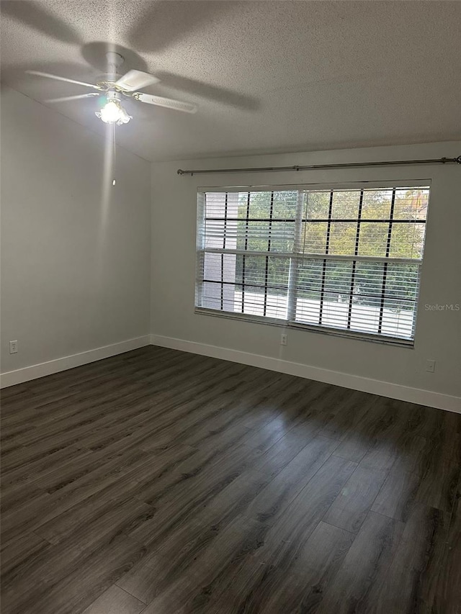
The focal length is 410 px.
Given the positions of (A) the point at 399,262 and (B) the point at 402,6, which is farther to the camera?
(A) the point at 399,262

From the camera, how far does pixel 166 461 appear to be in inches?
105

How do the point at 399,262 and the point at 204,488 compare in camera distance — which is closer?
the point at 204,488

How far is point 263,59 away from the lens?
2.58 m

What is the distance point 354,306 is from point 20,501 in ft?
10.4

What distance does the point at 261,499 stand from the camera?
2.34m

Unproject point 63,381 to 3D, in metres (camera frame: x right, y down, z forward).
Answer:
(-1.63, 0.72, 4.04)

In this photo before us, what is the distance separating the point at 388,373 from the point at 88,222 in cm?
342

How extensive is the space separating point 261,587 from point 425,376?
2671 mm

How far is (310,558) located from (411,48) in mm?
2734

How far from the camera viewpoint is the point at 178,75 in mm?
2902

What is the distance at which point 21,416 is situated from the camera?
10.6ft

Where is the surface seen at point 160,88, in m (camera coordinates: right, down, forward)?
(-0.54, -1.67, 3.16)

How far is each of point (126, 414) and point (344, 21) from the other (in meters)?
3.02

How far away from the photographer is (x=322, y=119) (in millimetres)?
3379

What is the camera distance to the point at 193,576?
5.83ft

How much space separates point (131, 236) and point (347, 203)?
99.7 inches

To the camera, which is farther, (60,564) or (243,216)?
(243,216)

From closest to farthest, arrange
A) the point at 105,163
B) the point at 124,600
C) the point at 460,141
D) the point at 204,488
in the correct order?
the point at 124,600 < the point at 204,488 < the point at 460,141 < the point at 105,163

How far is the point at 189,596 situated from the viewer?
168 cm

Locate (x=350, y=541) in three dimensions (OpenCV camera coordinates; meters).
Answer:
(0.59, 1.16, 2.04)

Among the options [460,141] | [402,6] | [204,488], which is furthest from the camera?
[460,141]

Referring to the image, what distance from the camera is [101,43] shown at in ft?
8.58
